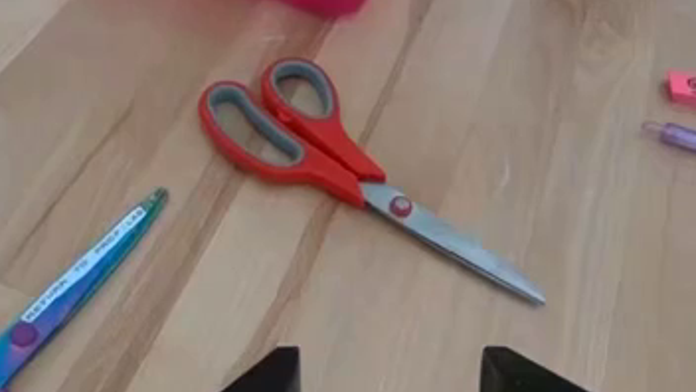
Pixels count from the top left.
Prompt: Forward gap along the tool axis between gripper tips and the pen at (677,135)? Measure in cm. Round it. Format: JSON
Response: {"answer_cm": 26}

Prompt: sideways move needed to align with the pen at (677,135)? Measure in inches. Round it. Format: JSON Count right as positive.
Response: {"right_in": 7}

